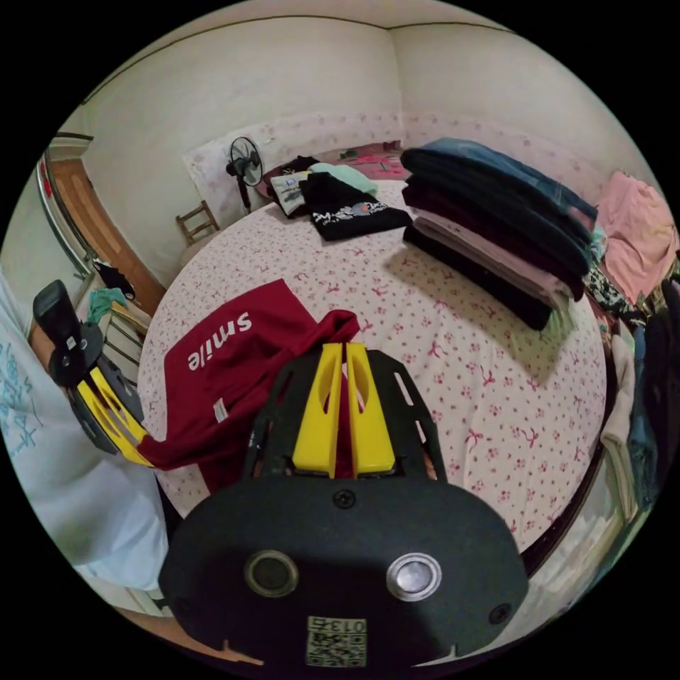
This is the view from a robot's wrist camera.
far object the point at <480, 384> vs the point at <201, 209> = the point at <201, 209>
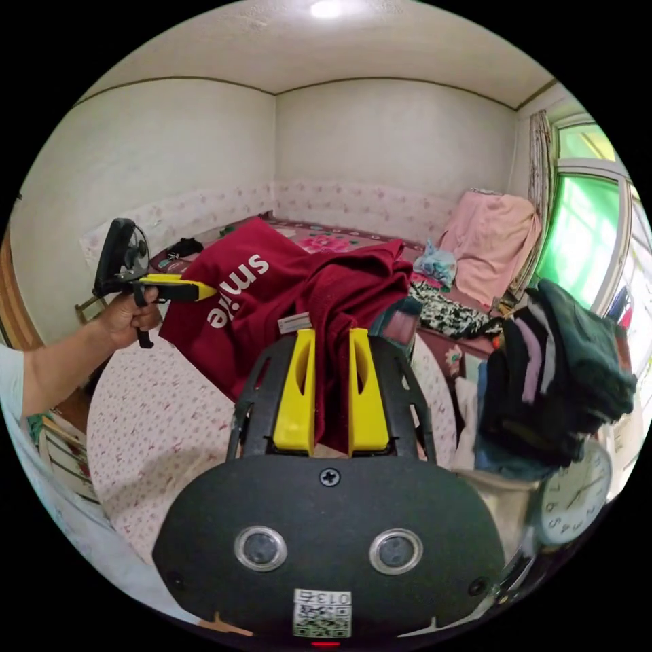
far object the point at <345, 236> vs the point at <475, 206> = the point at <345, 236>
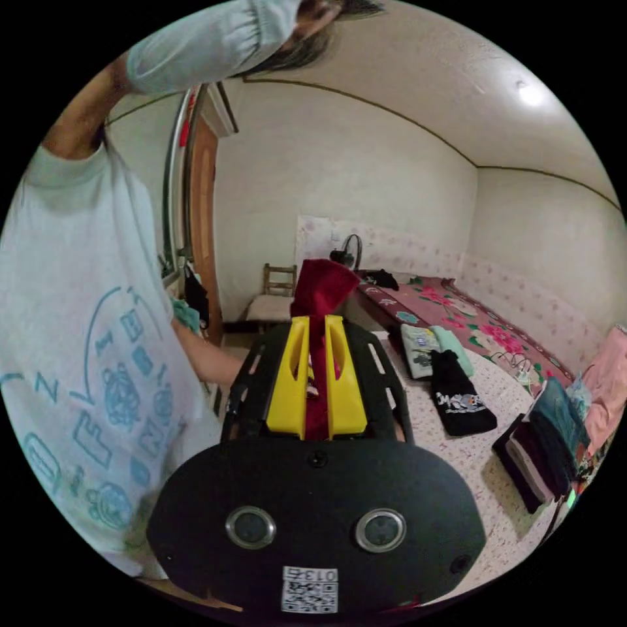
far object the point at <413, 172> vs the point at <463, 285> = the point at <463, 285>
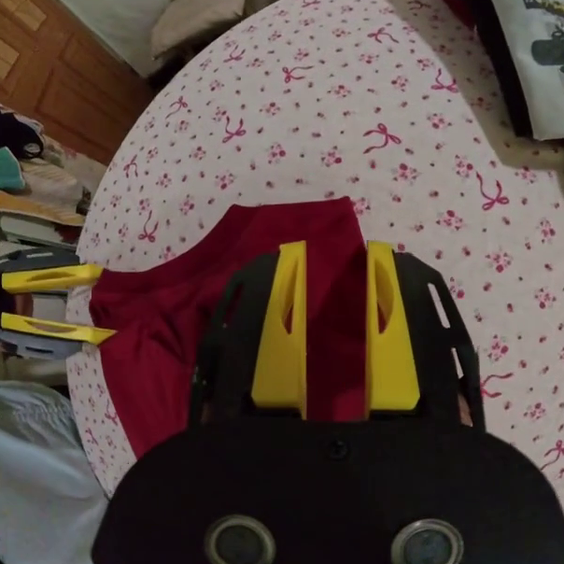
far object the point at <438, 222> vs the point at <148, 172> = the point at <148, 172>
